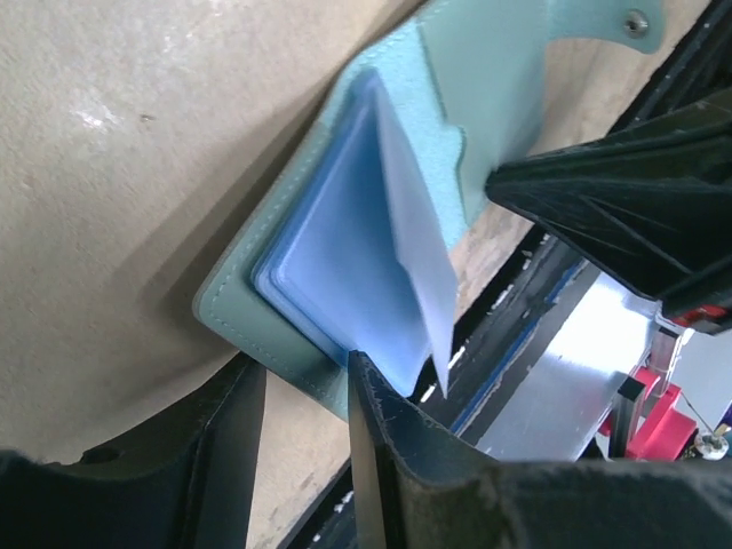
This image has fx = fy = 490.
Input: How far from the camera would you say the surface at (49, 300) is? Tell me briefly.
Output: Its depth is about 103 millimeters.
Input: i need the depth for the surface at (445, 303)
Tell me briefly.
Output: Looks like 202 millimeters.
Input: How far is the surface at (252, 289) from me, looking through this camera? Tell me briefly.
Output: Somewhere near 128 millimeters.
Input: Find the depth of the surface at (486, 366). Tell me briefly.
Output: I'd say 304 millimeters.
